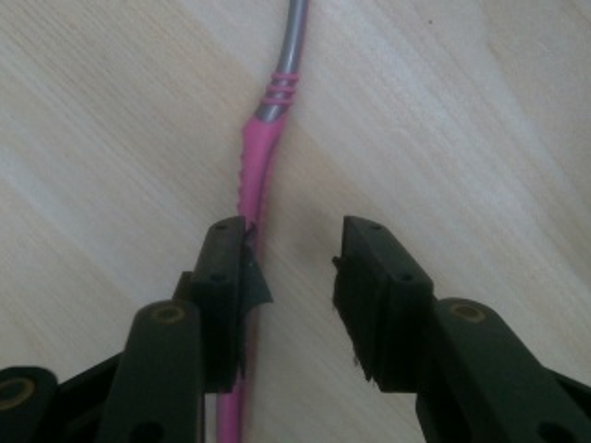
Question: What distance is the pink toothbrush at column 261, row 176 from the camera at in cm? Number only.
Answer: 12.3

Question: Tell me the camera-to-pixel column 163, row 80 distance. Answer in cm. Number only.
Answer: 12.1

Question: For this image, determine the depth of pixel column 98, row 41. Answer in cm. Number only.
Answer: 11.8

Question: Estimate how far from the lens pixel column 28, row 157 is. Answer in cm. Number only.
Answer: 12.5

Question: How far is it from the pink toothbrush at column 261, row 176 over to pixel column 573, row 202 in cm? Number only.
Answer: 9.5

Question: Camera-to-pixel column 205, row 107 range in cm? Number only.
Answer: 12.3

